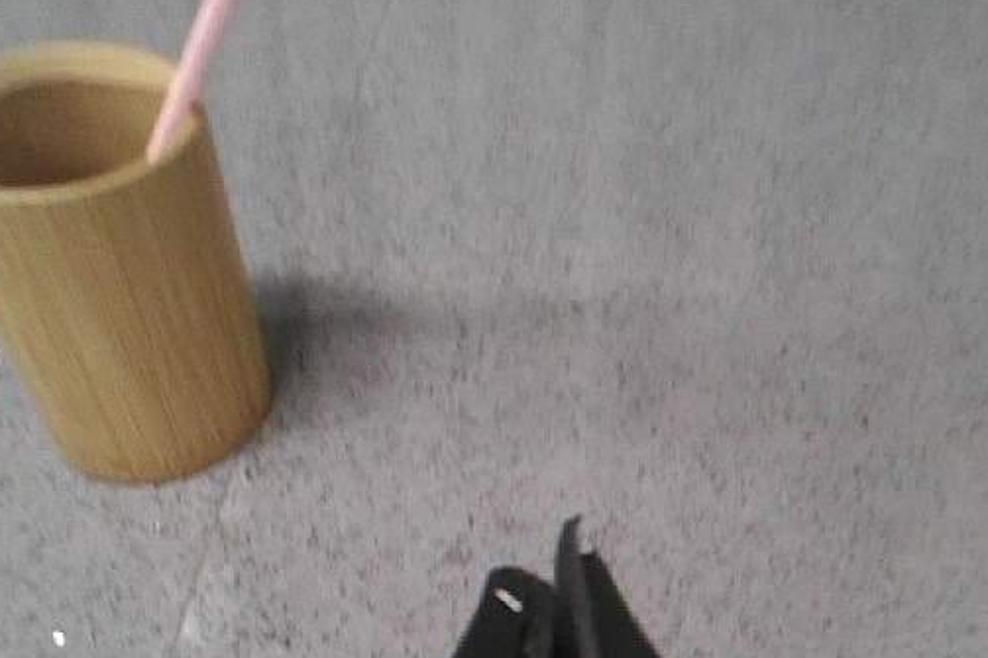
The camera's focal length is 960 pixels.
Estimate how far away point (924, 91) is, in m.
0.55
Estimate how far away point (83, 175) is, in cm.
33.2
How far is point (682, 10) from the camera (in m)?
0.60
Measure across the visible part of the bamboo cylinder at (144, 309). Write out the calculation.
Actual size ~ 14.7 cm
Endpoints: (10, 52), (221, 456)
Size in the image = sqrt((221 - 10)**2 + (456 - 52)**2) = 456 px
